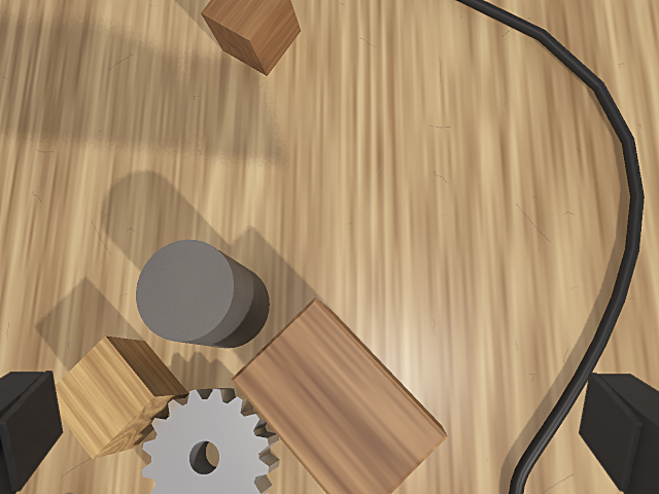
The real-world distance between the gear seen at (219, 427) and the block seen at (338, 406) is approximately 0.061 m.
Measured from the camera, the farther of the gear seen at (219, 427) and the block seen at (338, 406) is the gear.
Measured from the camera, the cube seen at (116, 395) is 0.215 m away.
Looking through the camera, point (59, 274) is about 0.270 m away.
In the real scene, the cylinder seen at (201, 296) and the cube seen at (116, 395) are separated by 0.058 m, point to point.
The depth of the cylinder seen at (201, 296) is 0.201 m.
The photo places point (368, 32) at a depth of 0.275 m.
